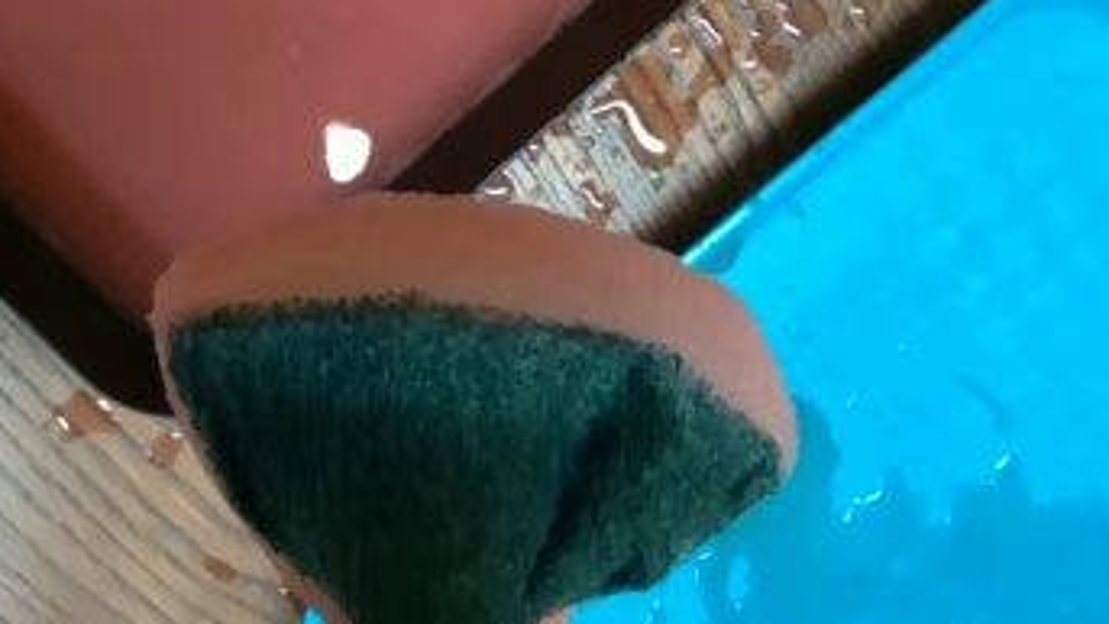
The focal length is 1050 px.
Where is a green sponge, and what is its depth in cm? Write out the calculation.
Position in the image: (480, 460)
Endpoints: (291, 563), (566, 328)
Size in pixels = sqrt((566 - 291)^2 + (563 - 328)^2) = 362 px
Real size ≈ 2.7 cm
Depth = focal length * real size / size in pixels = 1050 * 2.7 / 362 = 7.8 cm
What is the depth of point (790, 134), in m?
0.276
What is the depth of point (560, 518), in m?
0.078
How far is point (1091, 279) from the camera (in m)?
0.301
